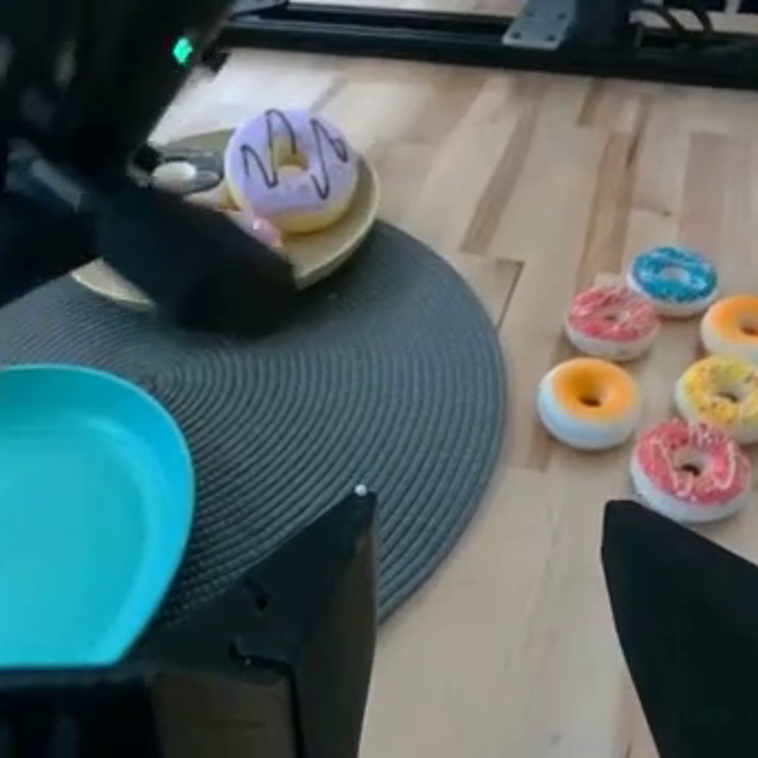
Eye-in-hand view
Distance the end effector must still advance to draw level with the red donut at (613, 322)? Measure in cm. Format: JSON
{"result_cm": 26.6}
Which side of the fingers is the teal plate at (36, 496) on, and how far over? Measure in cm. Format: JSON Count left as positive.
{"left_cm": 19.0}
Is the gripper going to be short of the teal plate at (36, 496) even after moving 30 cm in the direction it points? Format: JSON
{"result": false}
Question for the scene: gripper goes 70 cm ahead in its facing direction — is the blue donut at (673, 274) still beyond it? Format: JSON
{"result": false}
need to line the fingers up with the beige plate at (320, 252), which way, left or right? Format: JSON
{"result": "left"}
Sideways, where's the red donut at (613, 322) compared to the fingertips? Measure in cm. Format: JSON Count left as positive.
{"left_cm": -8.1}
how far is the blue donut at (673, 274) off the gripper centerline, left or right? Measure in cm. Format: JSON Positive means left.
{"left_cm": -11.9}
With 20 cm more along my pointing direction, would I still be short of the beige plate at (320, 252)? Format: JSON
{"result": true}
